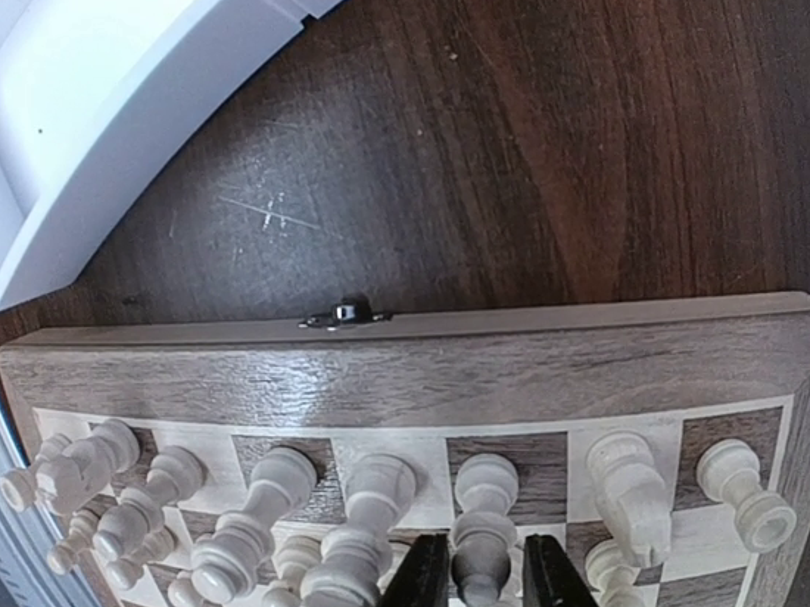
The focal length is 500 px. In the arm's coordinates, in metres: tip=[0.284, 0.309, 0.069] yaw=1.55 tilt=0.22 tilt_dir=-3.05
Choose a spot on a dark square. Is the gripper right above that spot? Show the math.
Dark square: pixel (536, 454)
Spot straight below the gripper: (485, 560)
Gap right in the image: about 0.012 m
Gap up in the image: about 0.007 m
Image right, in the arm's axes = (cos(yaw), sin(yaw)) = (cos(1.55), sin(1.55)) = (0.021, 1.000)
Image up, in the arm's axes = (-sin(yaw), cos(yaw)) = (-1.000, 0.021)
Move = gap right * image right + gap up * image up = 0.012 * (0.021, 1.000) + 0.007 * (-1.000, 0.021) = (-0.007, 0.012) m
Goal = tip + move = (0.284, 0.309) + (-0.007, 0.012) = (0.277, 0.321) m
Length of the move = sqrt((-0.007)^2 + 0.012^2) = 0.014 m
Lined up (within 0.02 m)? 0.014 < 0.02, so yes
